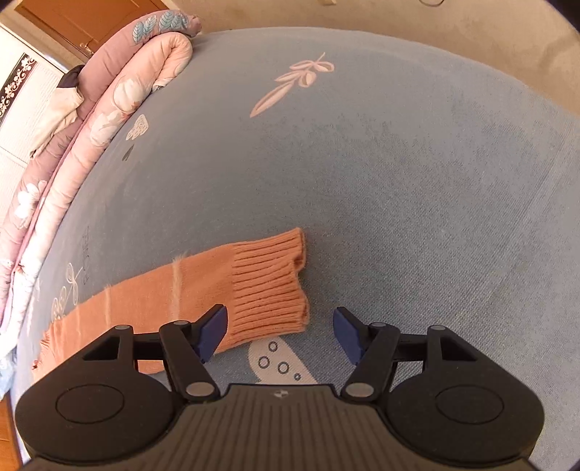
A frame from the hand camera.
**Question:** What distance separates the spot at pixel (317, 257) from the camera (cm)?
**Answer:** 18.5 centimeters

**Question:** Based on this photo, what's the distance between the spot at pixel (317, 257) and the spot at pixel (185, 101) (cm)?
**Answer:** 38.9 centimeters

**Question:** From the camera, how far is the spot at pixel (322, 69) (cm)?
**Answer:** 25.8 centimeters

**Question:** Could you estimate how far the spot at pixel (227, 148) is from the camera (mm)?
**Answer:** 276 millimeters

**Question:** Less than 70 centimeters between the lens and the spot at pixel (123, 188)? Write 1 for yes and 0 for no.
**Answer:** 1

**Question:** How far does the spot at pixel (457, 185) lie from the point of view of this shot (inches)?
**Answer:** 5.9 inches

